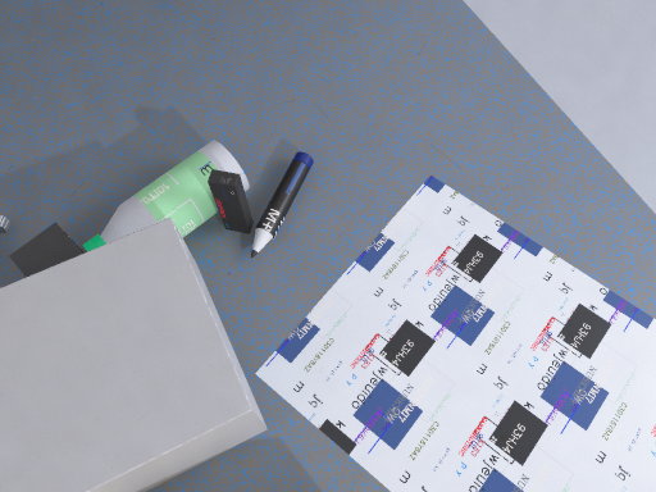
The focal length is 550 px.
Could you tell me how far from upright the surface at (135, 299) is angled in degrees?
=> 90 deg
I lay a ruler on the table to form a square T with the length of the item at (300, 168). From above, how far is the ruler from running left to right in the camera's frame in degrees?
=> 25 deg
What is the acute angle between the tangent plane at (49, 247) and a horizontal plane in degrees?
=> 0 deg
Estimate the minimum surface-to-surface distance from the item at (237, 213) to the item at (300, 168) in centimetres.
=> 0.5 centimetres
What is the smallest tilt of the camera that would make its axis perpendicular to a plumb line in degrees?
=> 64 deg
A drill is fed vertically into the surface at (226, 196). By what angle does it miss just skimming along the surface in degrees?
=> 0 deg
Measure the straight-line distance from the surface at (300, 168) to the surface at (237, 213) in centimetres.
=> 6.8 centimetres
